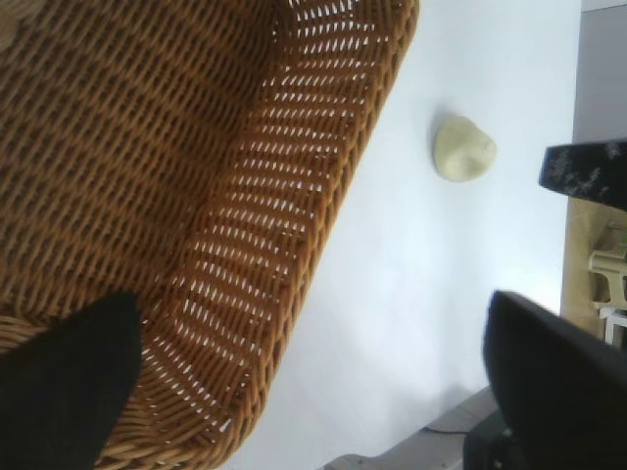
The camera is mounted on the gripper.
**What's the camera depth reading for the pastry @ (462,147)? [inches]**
17.1

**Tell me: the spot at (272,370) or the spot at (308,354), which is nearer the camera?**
spot at (272,370)

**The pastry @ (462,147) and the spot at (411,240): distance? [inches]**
3.6

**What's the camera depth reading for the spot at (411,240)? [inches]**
17.7

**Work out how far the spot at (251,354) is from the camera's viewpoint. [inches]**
9.5

